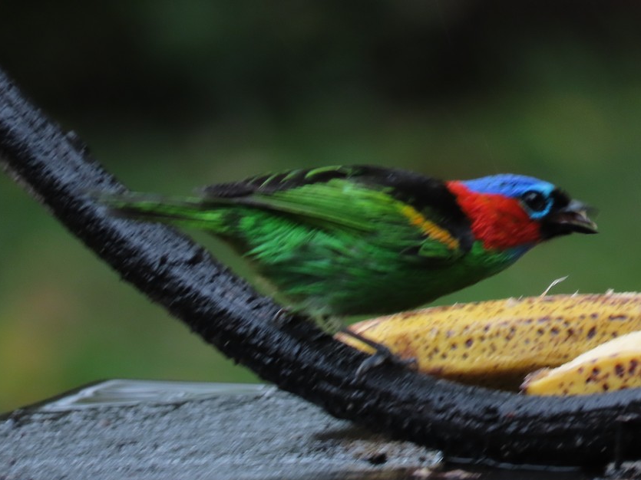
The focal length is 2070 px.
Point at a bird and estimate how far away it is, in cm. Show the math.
Pixel: (369, 231)
Edges: (104, 202), (594, 231)
Size in pixels = √((594 − 104)² + (231 − 202)²) = 491 px
Physical size ≈ 13.0 cm
Depth = focal length × physical size / size in pixels = 2070 × 13.0 / 491 = 54.8 cm
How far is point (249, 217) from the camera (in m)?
0.546
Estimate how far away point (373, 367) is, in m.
0.500
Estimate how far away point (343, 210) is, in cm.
54.2
